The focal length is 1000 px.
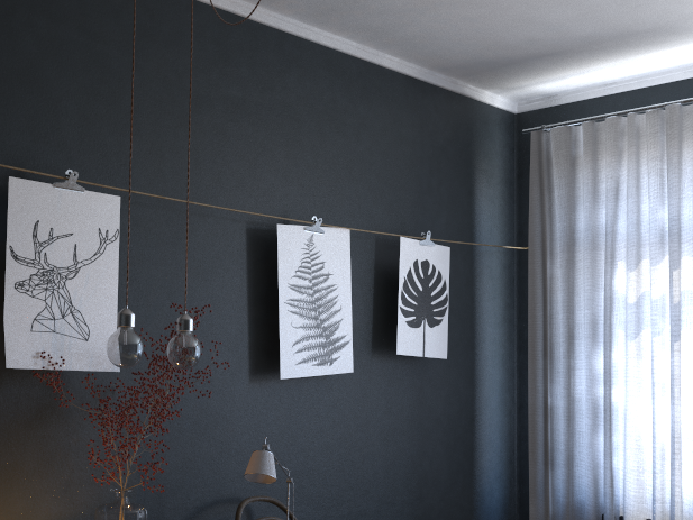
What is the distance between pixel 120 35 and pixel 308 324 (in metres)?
1.43

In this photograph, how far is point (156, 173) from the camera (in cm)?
389

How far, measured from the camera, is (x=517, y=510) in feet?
18.4

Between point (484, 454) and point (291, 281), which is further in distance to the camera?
point (484, 454)

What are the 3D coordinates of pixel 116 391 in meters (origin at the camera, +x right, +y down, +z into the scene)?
(-0.86, 0.49, 3.66)

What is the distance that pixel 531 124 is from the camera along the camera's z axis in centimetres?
579

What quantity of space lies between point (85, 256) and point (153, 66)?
87cm

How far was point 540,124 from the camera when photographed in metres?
5.75

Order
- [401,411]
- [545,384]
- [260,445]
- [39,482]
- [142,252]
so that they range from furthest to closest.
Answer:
[545,384] > [401,411] > [260,445] > [142,252] > [39,482]

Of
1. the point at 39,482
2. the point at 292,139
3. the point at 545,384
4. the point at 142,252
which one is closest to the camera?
the point at 39,482

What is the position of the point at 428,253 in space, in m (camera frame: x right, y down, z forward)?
(0.40, -0.03, 4.98)

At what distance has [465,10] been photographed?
4.40 meters

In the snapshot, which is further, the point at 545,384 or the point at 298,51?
the point at 545,384

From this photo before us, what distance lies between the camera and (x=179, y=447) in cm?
386

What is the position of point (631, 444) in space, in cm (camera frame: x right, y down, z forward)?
(141, 91, 500)

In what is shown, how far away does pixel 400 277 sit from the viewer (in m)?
4.80

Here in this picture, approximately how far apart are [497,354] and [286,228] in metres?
1.82

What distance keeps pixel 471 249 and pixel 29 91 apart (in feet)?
8.90

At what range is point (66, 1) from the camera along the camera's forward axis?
3.63 meters

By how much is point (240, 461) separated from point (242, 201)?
109 centimetres

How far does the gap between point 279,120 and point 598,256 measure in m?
1.91

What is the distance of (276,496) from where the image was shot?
13.9ft

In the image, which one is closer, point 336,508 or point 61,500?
point 61,500
